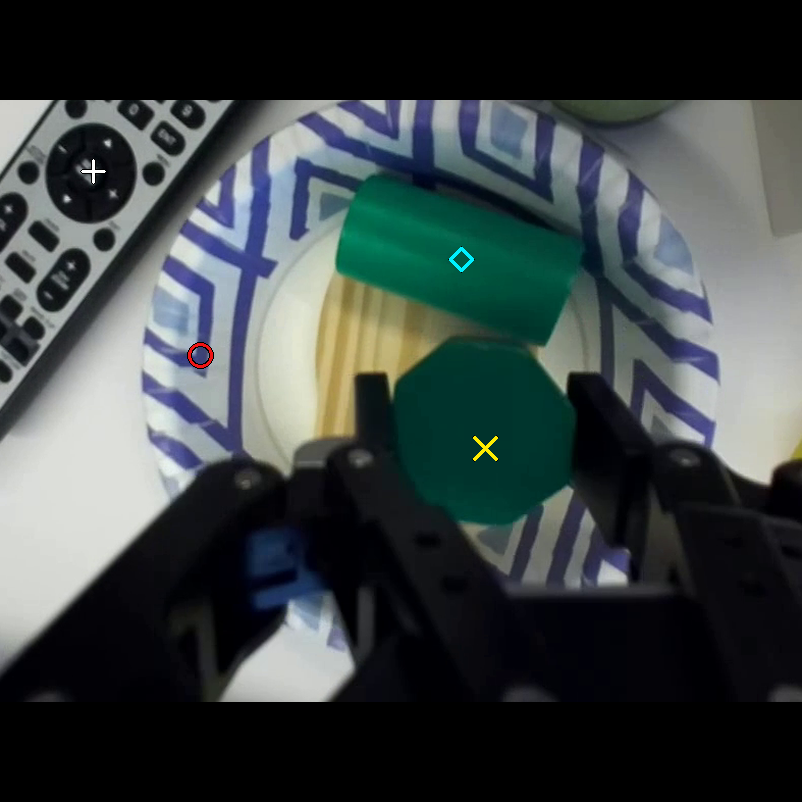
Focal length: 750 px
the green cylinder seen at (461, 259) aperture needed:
3 centimeters.
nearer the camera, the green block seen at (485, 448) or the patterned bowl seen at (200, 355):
The green block.
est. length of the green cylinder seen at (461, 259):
6 centimeters.
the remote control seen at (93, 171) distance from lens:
23 centimeters.
